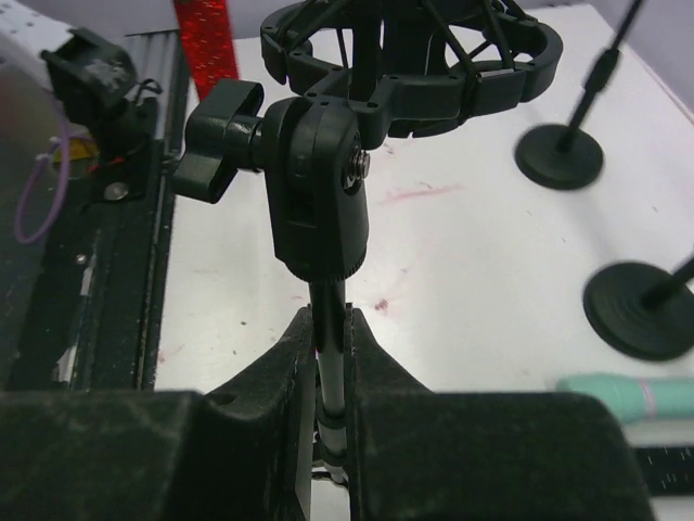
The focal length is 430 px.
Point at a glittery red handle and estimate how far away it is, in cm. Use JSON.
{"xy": [203, 18], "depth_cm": 30.8}
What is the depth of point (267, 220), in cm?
51.5
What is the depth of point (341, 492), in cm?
35.8
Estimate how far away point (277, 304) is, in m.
0.455
